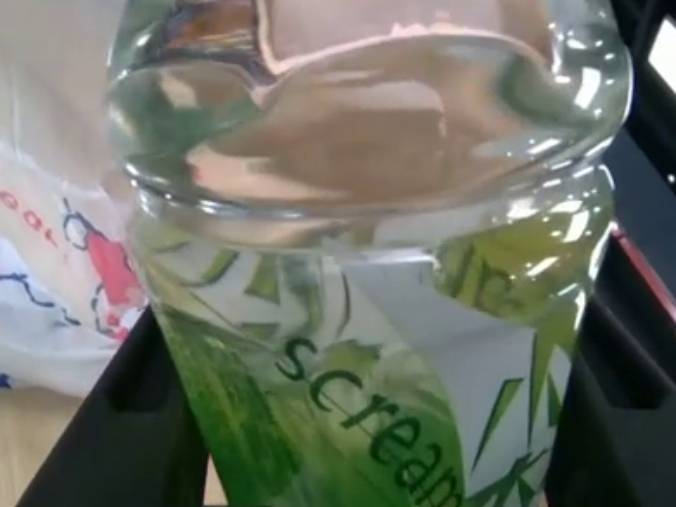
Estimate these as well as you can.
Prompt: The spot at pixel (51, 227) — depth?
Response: 29.2 centimeters

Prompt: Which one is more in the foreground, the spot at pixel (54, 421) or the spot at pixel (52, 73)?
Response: the spot at pixel (54, 421)

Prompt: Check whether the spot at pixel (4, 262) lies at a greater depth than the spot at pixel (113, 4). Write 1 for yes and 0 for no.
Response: 0

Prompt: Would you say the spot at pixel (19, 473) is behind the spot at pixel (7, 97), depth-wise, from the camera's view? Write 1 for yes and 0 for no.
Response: 0

